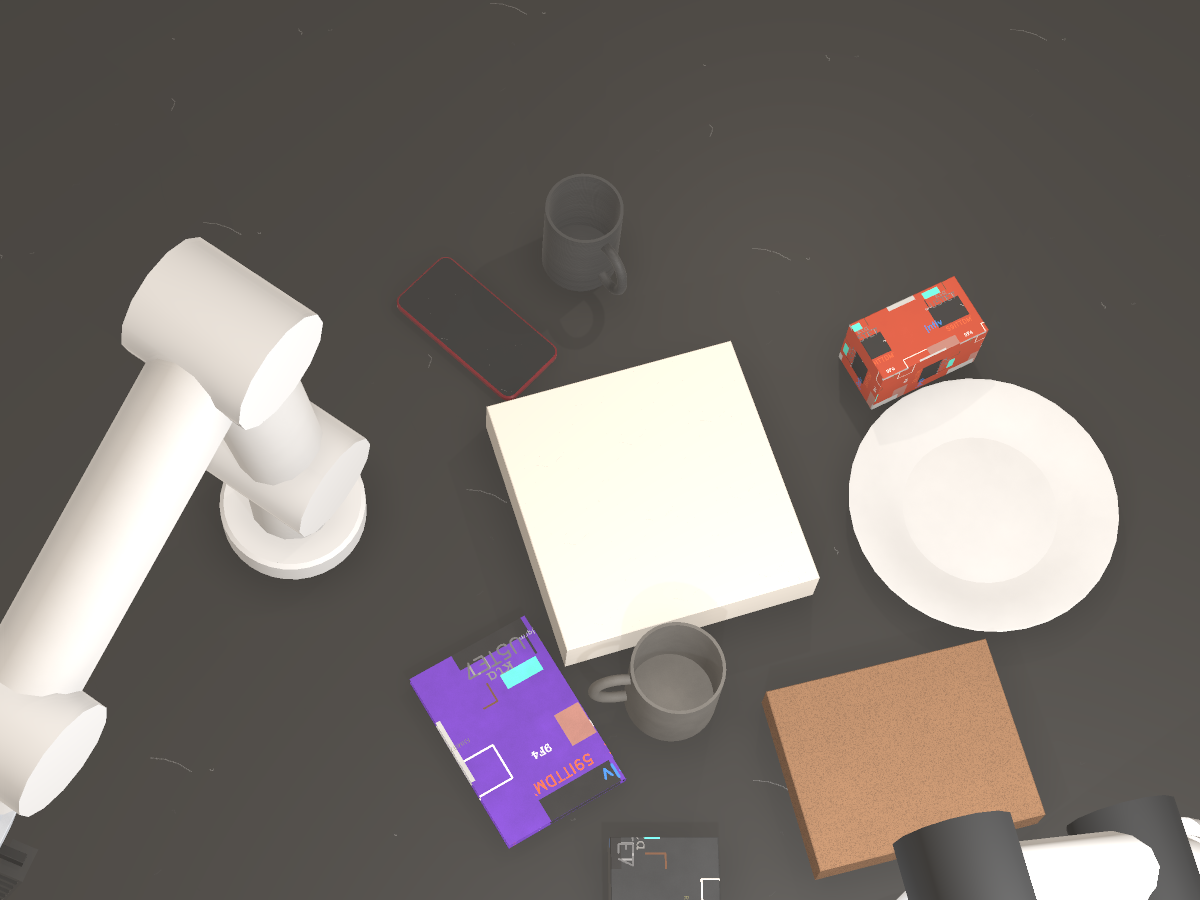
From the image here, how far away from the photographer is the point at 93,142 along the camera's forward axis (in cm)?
242.4

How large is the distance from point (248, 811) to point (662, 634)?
16.12 inches

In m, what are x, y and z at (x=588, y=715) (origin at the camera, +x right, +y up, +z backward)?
(-0.011, -0.247, -2.218)

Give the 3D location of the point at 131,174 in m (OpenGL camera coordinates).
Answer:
(-0.474, 0.279, -2.412)

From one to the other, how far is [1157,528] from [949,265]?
0.340 meters

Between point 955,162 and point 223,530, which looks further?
point 955,162

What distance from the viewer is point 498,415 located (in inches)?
89.66

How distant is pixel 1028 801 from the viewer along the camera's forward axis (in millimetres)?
2172

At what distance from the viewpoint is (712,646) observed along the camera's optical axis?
85.38 inches

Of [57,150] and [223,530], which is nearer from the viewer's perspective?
[223,530]

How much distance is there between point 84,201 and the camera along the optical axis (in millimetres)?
2397

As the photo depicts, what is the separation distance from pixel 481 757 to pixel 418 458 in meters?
0.308

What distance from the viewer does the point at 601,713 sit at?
2219 millimetres

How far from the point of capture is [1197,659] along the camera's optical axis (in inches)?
89.49

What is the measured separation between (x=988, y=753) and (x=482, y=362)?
0.617 meters

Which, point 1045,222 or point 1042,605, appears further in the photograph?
point 1045,222

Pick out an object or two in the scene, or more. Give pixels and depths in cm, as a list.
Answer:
- mug [669, 681]: 223.1 cm
- box [649, 501]: 225.2 cm

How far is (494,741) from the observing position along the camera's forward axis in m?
2.191
